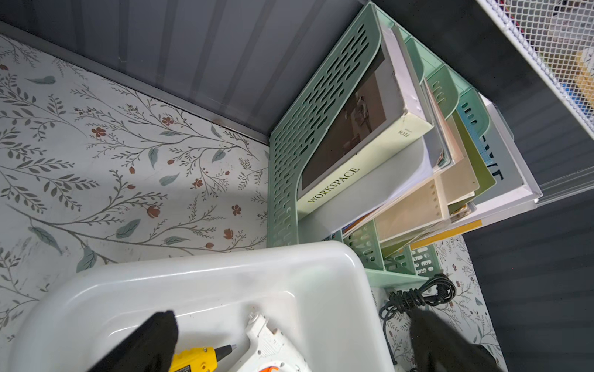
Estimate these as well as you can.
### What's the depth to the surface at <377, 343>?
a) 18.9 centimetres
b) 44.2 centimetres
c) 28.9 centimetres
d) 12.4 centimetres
c

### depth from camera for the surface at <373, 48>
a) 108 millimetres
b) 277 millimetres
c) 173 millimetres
b

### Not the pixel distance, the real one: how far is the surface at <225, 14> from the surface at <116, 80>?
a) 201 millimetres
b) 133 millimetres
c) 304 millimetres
a

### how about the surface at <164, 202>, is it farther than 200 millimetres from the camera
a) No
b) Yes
b

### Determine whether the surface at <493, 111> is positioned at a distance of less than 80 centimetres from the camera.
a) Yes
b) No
a

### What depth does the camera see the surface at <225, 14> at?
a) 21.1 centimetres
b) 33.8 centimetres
b

